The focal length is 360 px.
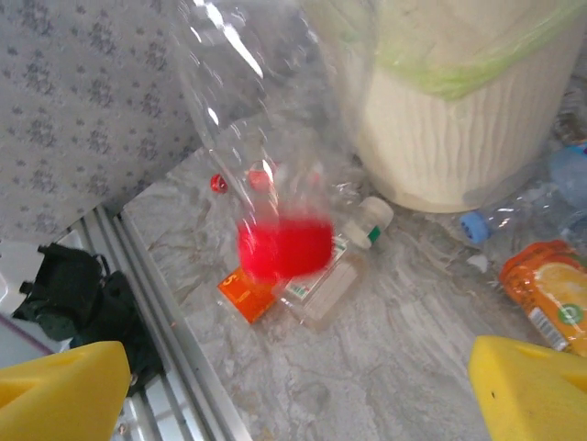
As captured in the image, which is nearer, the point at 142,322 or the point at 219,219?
the point at 142,322

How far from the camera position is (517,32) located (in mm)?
227

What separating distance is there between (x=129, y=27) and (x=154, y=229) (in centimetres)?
33.4

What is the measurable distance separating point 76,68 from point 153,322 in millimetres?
422

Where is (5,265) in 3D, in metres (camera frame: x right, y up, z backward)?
(-0.285, -0.044, -0.350)

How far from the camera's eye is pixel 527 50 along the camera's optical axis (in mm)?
247

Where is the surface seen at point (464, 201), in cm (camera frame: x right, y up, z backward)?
(18.8, 2.1, -39.5)

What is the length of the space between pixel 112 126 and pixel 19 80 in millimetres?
144

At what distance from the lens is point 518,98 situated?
291 mm

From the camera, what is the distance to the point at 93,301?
0.408 m

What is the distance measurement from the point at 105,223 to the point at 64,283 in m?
0.302

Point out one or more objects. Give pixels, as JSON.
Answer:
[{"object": "blurred red-capped bottle", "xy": [285, 249]}]

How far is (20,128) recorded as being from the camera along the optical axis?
565 mm

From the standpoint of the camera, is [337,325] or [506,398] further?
[337,325]

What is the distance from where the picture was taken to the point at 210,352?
0.420 meters

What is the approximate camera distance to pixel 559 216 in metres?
0.336

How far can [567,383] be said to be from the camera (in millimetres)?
66

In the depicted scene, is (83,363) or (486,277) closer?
(83,363)
